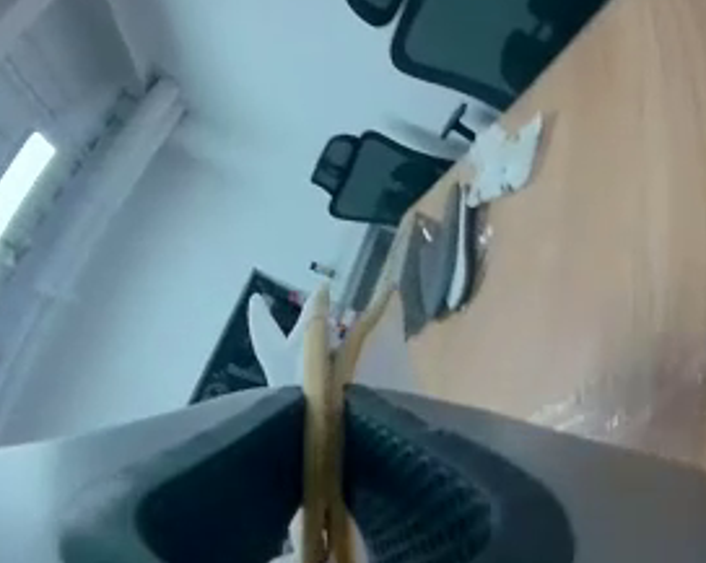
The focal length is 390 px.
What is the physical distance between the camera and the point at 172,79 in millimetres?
2499

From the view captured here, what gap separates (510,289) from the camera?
460 mm

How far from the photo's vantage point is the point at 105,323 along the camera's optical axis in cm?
281.2

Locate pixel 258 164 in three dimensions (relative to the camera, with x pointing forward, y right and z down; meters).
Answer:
(3.159, -0.808, -0.982)

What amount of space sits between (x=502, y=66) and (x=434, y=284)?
61.4 cm

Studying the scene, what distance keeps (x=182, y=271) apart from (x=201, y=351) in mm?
653

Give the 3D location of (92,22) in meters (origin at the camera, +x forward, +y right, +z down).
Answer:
(1.896, -1.733, -1.656)

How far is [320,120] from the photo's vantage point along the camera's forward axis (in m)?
2.440

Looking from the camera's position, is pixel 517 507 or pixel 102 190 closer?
pixel 517 507

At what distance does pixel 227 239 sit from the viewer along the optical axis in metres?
3.074

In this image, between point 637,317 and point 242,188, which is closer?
point 637,317

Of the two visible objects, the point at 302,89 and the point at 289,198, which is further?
the point at 289,198

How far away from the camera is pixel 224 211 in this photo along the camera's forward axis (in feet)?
10.124

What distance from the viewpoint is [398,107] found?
2051mm

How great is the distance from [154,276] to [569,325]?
315.0cm

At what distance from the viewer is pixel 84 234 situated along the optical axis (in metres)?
2.311

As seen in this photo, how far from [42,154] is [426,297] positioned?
6.218 feet

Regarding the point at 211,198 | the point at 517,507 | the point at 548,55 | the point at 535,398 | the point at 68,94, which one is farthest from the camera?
the point at 211,198

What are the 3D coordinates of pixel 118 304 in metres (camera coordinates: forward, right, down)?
(2.846, -1.855, 0.241)

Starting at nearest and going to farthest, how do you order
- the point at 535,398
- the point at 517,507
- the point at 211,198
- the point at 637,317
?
the point at 517,507 < the point at 637,317 < the point at 535,398 < the point at 211,198

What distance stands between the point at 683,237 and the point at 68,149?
3290 mm

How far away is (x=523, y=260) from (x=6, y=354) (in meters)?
3.107

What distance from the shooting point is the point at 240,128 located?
293.8 cm
